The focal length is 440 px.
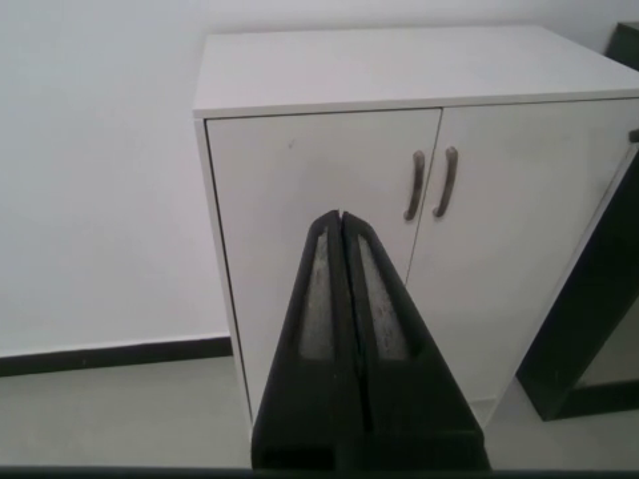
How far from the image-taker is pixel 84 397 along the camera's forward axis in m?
1.00

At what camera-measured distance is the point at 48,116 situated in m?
0.67

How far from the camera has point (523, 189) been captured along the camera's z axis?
0.55 meters

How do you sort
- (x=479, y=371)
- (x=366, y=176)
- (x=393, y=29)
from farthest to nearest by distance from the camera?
(x=479, y=371) → (x=393, y=29) → (x=366, y=176)

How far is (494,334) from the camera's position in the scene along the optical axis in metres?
0.75

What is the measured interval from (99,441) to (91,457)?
54 mm

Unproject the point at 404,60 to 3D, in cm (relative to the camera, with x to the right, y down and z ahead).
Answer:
(10.3, -22.0, 54.5)

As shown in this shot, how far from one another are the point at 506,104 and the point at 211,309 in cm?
76.1

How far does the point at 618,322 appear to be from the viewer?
762 millimetres

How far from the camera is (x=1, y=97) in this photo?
0.65 m

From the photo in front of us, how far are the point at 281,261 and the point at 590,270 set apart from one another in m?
0.59

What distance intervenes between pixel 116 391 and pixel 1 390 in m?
0.27

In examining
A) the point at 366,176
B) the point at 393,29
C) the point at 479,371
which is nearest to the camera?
the point at 366,176

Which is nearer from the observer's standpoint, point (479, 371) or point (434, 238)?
point (434, 238)

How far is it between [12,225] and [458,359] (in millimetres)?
845

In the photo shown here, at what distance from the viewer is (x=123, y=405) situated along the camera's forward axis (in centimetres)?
99.7

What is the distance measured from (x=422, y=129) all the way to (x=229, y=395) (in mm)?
799

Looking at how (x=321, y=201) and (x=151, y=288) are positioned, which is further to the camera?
(x=151, y=288)

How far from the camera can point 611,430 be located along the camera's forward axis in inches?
40.79

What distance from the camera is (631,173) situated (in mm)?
706

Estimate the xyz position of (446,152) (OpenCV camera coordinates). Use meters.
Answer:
(0.142, -0.098, 0.497)

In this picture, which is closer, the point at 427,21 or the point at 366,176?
the point at 366,176

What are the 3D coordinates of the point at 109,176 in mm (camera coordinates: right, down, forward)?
(-365, -110, 751)
